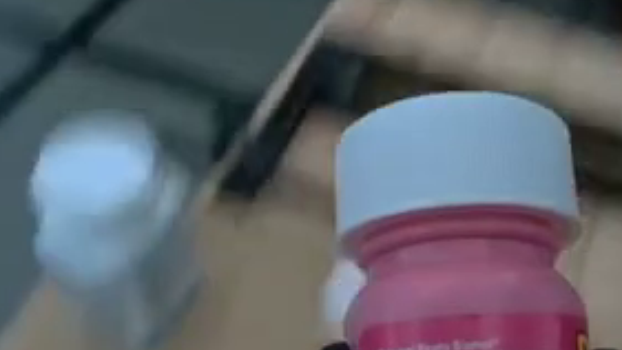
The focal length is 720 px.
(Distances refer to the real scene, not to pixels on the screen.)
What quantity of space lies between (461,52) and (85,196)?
468 mm

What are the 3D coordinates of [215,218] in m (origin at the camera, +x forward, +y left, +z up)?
(0.344, 0.043, -0.021)

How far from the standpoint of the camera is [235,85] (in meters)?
1.949

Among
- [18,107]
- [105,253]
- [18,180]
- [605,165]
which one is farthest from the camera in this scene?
[18,107]

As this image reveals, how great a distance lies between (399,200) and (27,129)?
1.883 meters

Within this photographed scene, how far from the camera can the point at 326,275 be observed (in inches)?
12.62

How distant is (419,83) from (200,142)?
4.072 feet

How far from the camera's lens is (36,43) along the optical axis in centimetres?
207.7

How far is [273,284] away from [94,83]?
1749mm

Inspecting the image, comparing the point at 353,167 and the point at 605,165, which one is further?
the point at 605,165

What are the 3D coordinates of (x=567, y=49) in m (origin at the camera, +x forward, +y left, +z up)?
(0.652, -0.237, 0.116)

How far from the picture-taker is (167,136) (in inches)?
71.80

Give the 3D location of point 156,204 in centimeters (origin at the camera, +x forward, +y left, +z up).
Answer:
(26.4, 5.4, -1.1)

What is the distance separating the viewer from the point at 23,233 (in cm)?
162.8

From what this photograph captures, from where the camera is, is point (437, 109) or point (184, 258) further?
point (184, 258)

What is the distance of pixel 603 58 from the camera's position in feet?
2.115

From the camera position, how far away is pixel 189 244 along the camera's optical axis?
293 millimetres

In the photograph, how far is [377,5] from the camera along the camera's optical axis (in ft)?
2.291

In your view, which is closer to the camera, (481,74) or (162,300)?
(162,300)

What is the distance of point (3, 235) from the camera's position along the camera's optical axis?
1625mm

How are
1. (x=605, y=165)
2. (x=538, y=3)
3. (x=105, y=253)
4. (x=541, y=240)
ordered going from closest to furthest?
1. (x=541, y=240)
2. (x=105, y=253)
3. (x=605, y=165)
4. (x=538, y=3)

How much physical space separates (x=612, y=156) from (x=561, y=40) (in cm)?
15.6

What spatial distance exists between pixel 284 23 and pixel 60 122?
26.18 inches
